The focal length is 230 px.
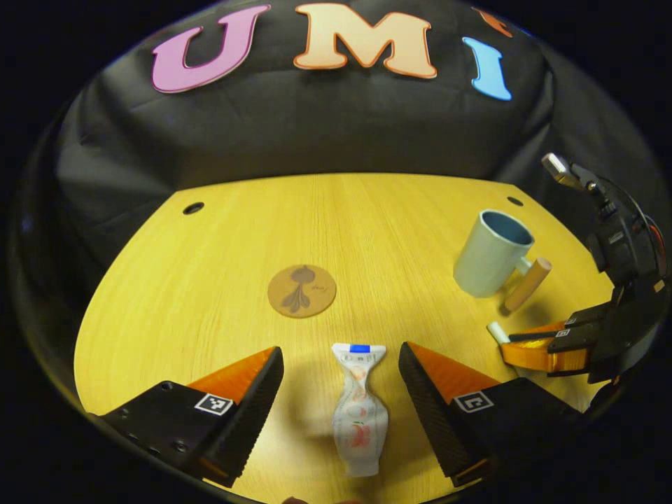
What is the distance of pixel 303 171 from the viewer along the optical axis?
531 millimetres

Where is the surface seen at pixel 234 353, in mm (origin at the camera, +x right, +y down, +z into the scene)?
(-104, 115, 188)

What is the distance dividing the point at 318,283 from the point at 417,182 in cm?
41.7

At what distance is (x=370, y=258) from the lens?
29.9 centimetres

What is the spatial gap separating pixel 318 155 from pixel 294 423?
0.571 m

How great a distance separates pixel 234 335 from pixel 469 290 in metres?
0.281

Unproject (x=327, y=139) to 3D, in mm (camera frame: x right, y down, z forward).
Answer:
(-22, -306, 475)

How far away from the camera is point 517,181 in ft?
1.974

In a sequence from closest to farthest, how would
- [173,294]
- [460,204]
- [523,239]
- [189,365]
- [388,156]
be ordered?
[189,365] → [523,239] → [173,294] → [460,204] → [388,156]

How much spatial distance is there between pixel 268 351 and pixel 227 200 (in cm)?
41.6

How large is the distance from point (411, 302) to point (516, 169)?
0.778 meters

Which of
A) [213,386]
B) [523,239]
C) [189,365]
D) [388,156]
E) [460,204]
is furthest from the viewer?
[388,156]

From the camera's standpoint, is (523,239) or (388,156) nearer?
(523,239)

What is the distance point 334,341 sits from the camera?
205 millimetres

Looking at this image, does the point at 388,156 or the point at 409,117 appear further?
the point at 388,156

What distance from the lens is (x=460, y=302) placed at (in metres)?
0.239

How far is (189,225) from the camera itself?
36.8 cm

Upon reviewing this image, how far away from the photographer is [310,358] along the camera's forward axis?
18.9 cm

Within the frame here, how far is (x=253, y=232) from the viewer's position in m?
0.346

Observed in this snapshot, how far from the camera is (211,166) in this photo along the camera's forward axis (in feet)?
1.507

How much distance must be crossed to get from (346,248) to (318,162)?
0.325 meters

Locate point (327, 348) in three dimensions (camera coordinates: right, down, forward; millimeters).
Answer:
(-8, 106, 199)
